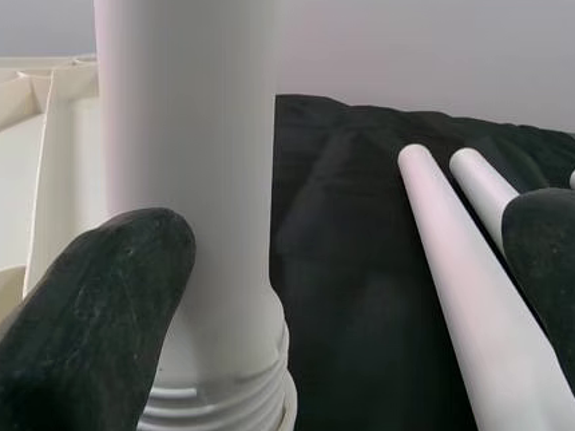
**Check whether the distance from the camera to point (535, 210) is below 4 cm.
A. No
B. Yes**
A

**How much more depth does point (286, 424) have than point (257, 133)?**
2.4 cm

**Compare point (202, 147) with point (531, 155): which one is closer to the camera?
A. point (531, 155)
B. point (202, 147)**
B

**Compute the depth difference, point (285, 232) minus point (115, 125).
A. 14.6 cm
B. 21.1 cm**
B

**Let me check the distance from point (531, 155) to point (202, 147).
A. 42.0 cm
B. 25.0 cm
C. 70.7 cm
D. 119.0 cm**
A

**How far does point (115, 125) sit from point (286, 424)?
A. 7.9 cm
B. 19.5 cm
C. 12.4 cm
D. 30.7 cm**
A

